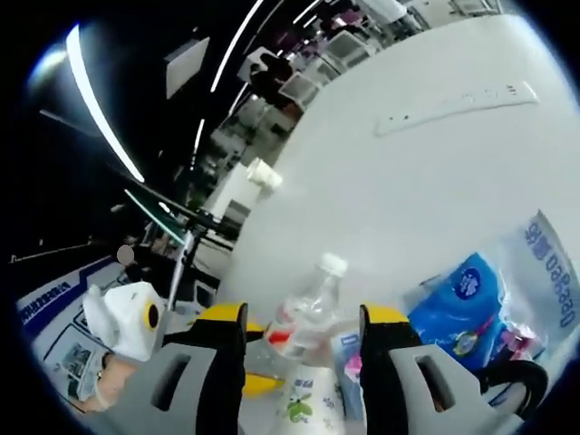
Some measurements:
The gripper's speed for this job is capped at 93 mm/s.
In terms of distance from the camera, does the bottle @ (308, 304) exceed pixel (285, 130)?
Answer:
No.
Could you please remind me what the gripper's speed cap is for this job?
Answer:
93 mm/s
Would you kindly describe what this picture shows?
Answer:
A fisheye view past a gripper's two black, yellow and grey fingers shows a clear bottle, a cup-like item with a leafy print, and a blue package near the edge of a white table, with a dim indoor room behind.
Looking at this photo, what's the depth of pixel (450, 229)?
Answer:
13.6 centimeters.
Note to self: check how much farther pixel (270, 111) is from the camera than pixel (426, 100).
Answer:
353.4 centimeters.
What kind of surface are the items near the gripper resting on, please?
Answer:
They appear to be resting on a smooth white tabletop.
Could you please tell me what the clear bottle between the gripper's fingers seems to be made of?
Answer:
It seems to be made of transparent plastic.
